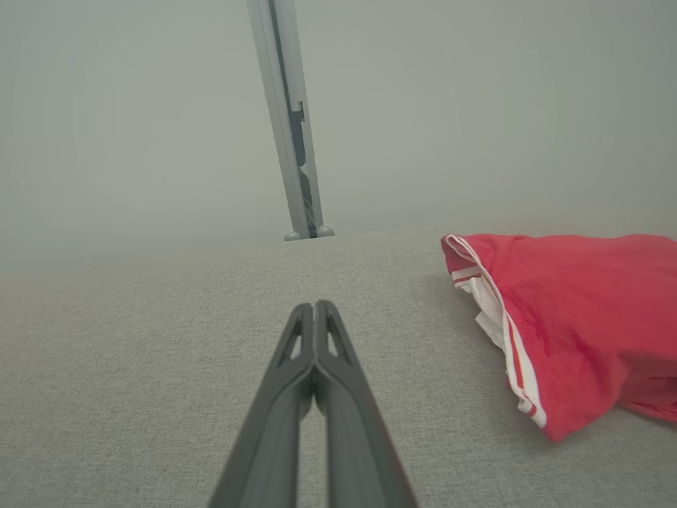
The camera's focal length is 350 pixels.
[request] From where this photo was taken, how far away is point (x=623, y=190), in millimeters? Roughly is fine. Leave out the unit.
[reply] 780
[request] If I drew a straight line from the garment at (x=599, y=317) to point (x=364, y=318), how long would it be, in millimeters? Roughly is fine. Leave out the unit.
[reply] 173
[request] Point (x=49, y=31) or the garment at (x=599, y=317), which one's closer?
[reply] garment at (x=599, y=317)
[request] Distance of point (x=80, y=269) from the lens, in millimeters? Roughly is fine. Leave out the unit.
[reply] 491
[request] Could you estimate how far point (x=364, y=318) is from the camera, in millimeters? Roughly is fine. Leave out the unit.
[reply] 325
[request] I want to know how far point (x=406, y=339) is from the camera. Give it in millimeters. Roughly is fine. Leave out the unit.
[reply] 300
[request] Say the depth of point (x=331, y=151). Give it in millimeters. Roughly is fine. Leave out the unit.
[reply] 725
[request] How far into the scene is point (x=462, y=436), counting from the camera, in millimeters? Roughly is fine. Leave out the unit.
[reply] 225
